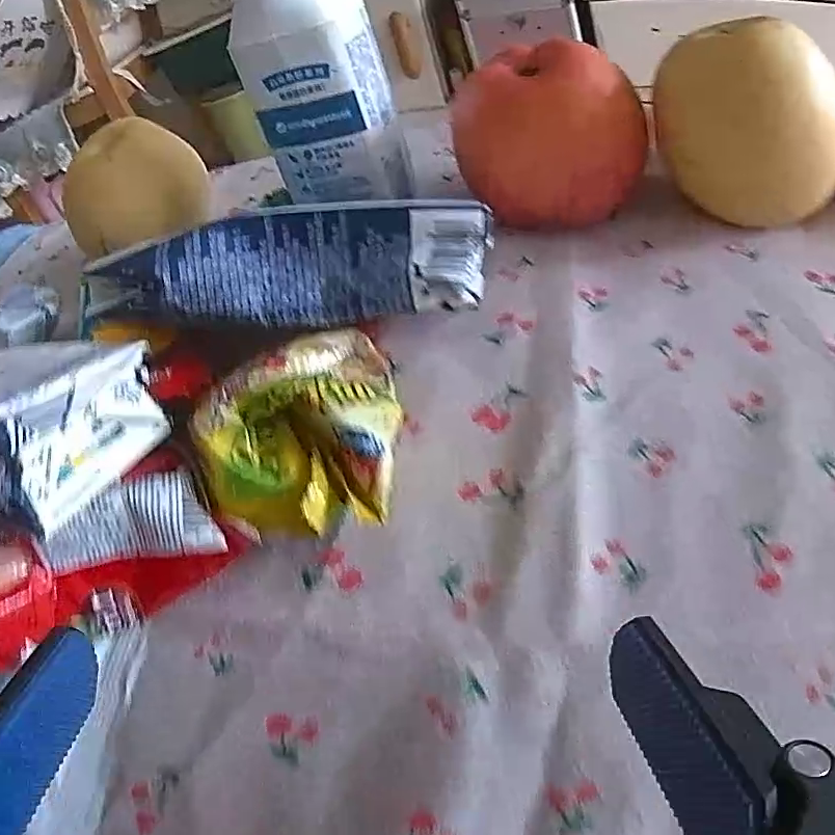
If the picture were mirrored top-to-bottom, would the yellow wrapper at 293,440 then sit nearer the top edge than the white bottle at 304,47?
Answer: yes
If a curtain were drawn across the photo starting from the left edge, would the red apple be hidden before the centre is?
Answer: no
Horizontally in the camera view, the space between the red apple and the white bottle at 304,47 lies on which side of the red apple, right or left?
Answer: left
